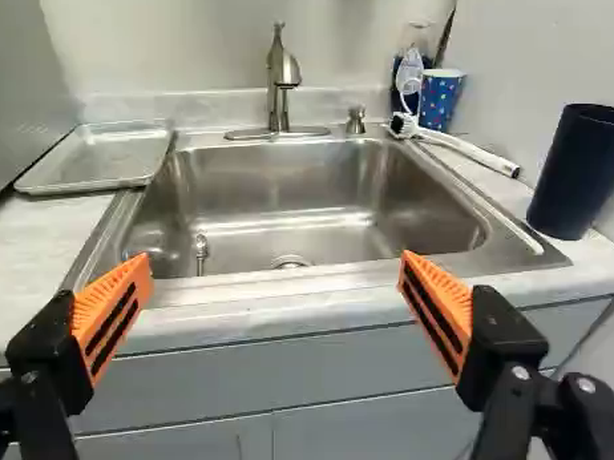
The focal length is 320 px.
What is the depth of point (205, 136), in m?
0.78
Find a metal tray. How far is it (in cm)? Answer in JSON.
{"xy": [105, 156], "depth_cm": 69.6}
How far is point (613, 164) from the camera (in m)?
0.36
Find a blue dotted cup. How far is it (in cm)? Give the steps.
Position in the image: (441, 88)
Edge pixels: (431, 127), (446, 69)
Size in the image = sqrt((446 - 431)^2 + (127 - 69)^2) = 60 px
True size ≈ 12.8 cm
Depth = focal length * true size / size in the image = 320 * 12.8 / 60 = 68.3 cm
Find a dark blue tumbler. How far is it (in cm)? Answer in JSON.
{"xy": [598, 138], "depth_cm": 35.6}
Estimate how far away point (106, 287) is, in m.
0.14
